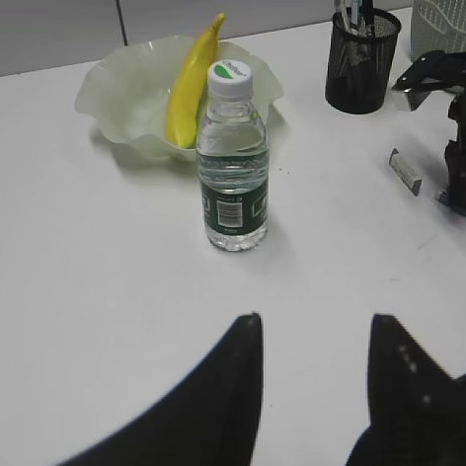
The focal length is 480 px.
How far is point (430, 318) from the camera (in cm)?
41.6
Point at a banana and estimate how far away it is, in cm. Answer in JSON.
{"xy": [191, 79], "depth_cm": 55.3}
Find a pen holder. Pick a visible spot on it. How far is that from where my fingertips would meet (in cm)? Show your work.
Where the fingertips would meet: pixel (315, 360), depth ≈ 12.0 cm
Pen holder: pixel (361, 61), depth ≈ 56.8 cm
Forward = object depth - fingertip depth = 56.8 - 12.0 = 44.8 cm
Right of the fingertips ≈ 6.4 cm
Down from the fingertips ≈ -21.7 cm
Total distance = √(forward² + right² + down²) = √(44.8² + 6.4² + (-21.7)²) = 50.2 cm
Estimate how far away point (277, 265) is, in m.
0.443
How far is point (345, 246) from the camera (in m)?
0.464
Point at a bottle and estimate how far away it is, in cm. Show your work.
Pixel: (233, 163)
Opposite edges: (196, 155), (269, 155)
Span in pixels = 269 - 196 = 73 px
True span ≈ 5.6 cm
Depth = focal length × true span / span in pixels = 480 × 5.6 / 73 = 36.8 cm
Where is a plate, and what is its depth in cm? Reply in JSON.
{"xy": [117, 100], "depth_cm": 55.4}
